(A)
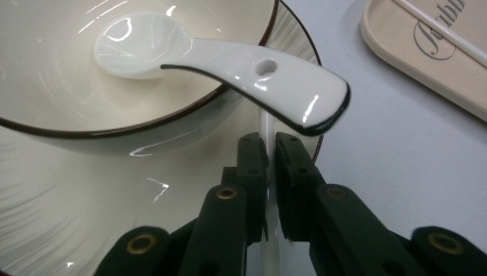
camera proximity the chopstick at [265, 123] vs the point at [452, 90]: chopstick at [265, 123]
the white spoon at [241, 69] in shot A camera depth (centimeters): 6.6
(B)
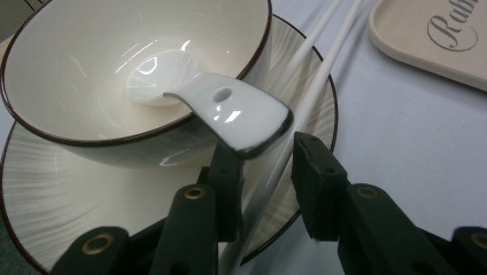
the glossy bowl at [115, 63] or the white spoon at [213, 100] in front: white spoon
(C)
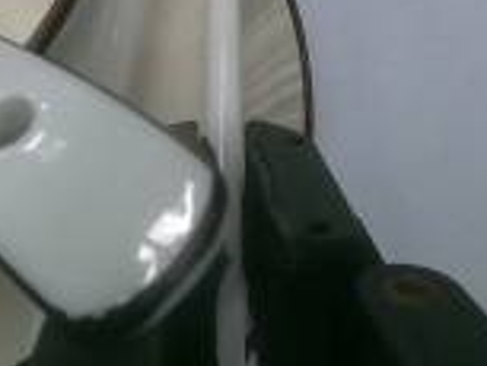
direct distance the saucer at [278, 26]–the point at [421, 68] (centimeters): 5.0
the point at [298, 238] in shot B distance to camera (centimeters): 12.5
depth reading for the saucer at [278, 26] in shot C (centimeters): 12.6
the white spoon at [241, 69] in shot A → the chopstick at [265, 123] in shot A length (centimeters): 4.2
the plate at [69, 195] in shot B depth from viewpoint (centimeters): 13.9
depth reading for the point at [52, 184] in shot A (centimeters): 12.1
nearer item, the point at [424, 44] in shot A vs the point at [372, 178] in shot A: point at [372, 178] in shot A
